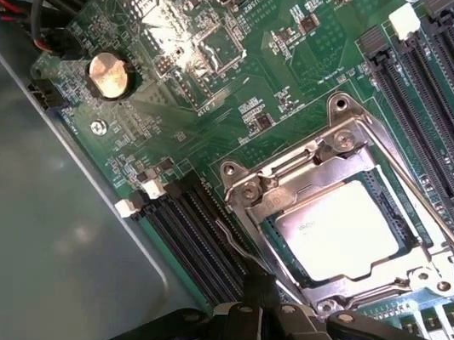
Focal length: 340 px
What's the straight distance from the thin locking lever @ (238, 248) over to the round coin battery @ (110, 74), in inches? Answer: 4.0
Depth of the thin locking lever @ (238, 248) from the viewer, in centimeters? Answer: 16.9
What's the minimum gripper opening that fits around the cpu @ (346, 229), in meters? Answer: 0.042
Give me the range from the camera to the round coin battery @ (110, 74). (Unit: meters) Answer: 0.150
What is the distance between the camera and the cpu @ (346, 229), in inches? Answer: 5.6
